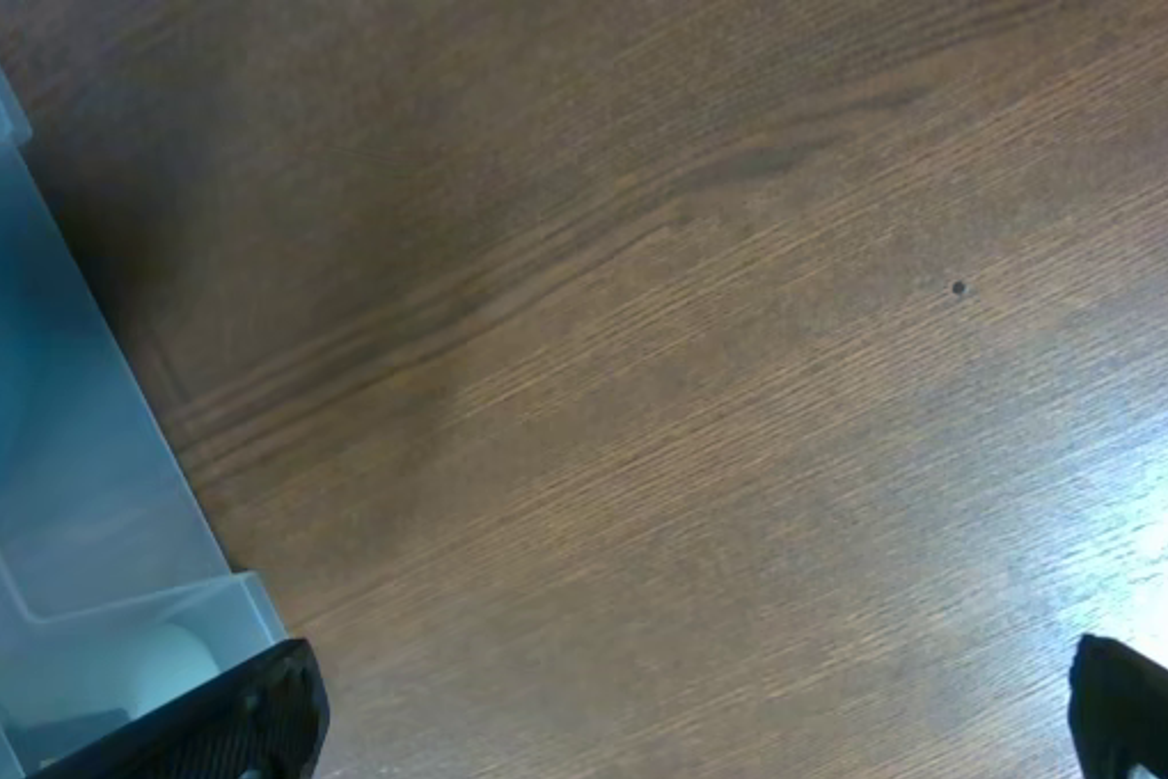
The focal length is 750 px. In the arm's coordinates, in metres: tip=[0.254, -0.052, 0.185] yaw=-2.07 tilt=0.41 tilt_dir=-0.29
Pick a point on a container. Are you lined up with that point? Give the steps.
Container: pixel (53, 665)
Spot straight below the gripper: (728, 487)
Error right in the picture ~ -0.209 m
Error up in the picture ~ -0.049 m
Picture right, in the arm's axes = (cos(yaw), sin(yaw)) = (cos(-2.07), sin(-2.07)) = (-0.479, -0.878)
Picture up, in the arm's axes = (-sin(yaw), cos(yaw)) = (0.878, -0.479)
Move = error right * picture right + error up * picture up = -0.209 * (-0.479, -0.878) + (-0.049) * (0.878, -0.479) = (0.057, 0.207) m
Goal = tip + move = (0.254, -0.052) + (0.057, 0.207) = (0.311, 0.155) m
Distance to move = sqrt(0.057**2 + 0.207**2) = 0.215 m
Lined up (within 0.02 m)? 0.215 >= 0.02, so no
